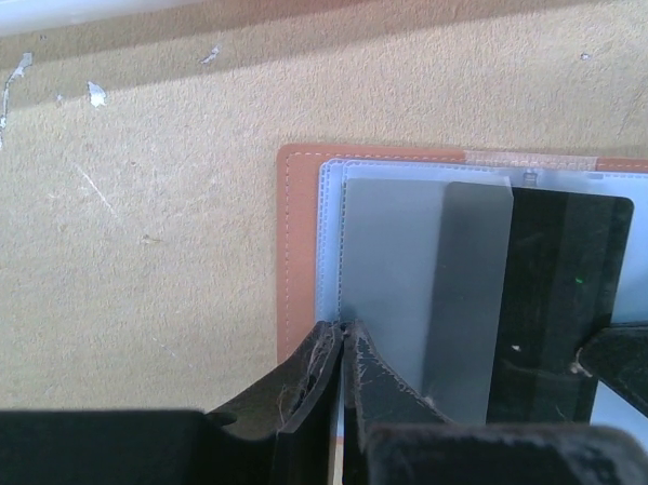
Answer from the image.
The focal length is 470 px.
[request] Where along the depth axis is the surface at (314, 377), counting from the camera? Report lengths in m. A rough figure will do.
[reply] Roughly 0.09 m.
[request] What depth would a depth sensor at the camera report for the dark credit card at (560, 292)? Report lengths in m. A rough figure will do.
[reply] Roughly 0.14 m.
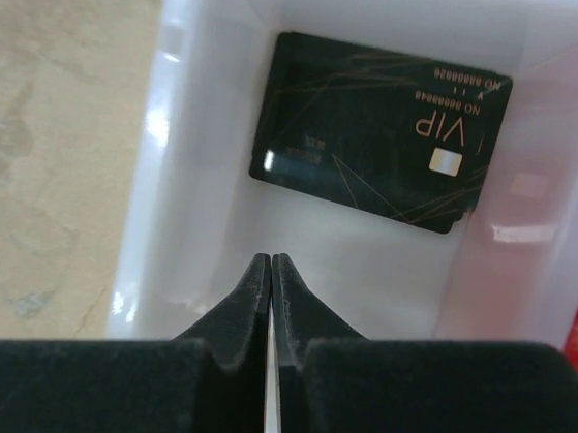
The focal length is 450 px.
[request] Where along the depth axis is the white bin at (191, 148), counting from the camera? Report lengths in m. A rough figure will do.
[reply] Roughly 0.13 m.
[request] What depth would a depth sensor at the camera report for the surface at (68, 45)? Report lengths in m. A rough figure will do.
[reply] Roughly 0.20 m.
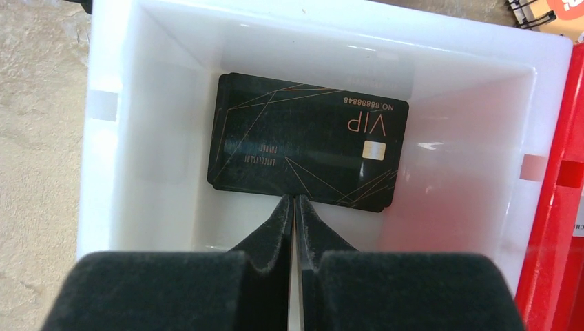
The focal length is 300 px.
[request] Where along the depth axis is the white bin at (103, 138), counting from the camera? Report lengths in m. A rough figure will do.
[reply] Roughly 0.07 m.
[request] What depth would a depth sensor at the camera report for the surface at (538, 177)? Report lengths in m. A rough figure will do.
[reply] Roughly 0.08 m.
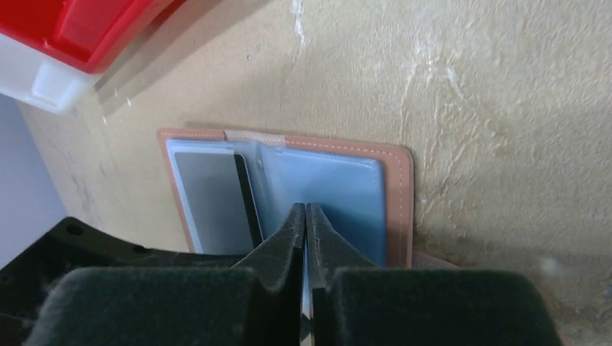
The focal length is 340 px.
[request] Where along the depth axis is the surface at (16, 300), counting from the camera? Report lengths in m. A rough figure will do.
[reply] Roughly 0.14 m.
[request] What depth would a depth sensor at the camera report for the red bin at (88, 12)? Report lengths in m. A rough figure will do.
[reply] Roughly 0.15 m.
